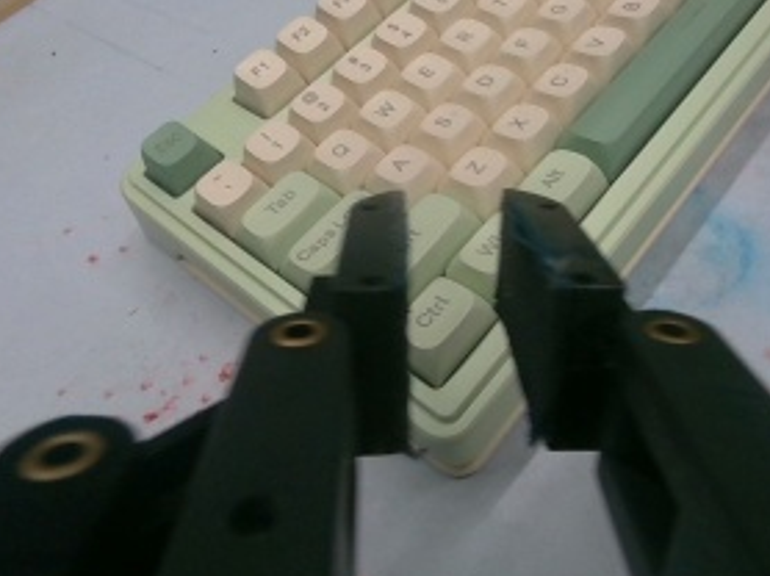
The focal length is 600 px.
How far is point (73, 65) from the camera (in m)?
0.303
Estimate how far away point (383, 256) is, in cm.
9.1
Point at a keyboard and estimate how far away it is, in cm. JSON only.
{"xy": [558, 73], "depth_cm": 17.0}
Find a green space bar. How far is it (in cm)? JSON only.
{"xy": [635, 103], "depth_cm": 15.8}
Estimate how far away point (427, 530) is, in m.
0.137
